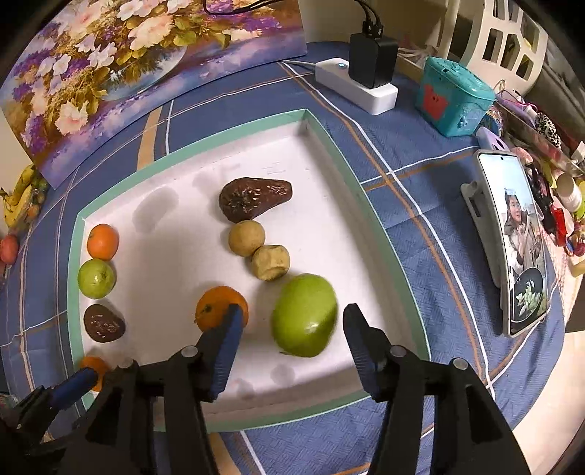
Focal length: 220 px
I'm curious, is the green fruit seen at 305,310 narrower than 0.64 inches?
(1) No
(2) Yes
=> 1
Horizontally in the photo, is the path from the teal box seen at 453,99 to the orange seen at 212,306 to the right or to the left?
(1) right
(2) left
=> 2
To put the green fruit seen at 305,310 where the orange seen at 212,306 is, should it go right or left in the photo?
(1) left
(2) right
=> 1
Down or up in the picture: which way must the teal box seen at 453,99 go to end up at the orange seen at 212,306?
(1) up
(2) down
=> 2
Quick one: in the image, is the green fruit seen at 305,310 down or up from the teal box seen at 453,99?
(1) up
(2) down
=> 2
